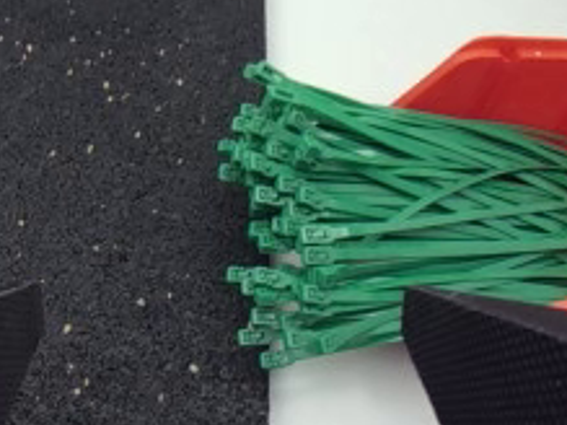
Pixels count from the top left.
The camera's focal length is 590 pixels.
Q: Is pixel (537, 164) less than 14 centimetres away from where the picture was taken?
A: no
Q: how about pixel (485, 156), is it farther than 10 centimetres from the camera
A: yes
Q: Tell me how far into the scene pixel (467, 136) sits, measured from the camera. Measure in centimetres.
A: I'd say 31.3 centimetres.
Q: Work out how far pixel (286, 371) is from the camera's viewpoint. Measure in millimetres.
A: The camera is 313 millimetres from pixel (286, 371).
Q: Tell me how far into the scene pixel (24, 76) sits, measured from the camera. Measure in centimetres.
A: Approximately 37.4 centimetres.
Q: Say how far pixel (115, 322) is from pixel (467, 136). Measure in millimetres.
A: About 217 millimetres, straight-line.
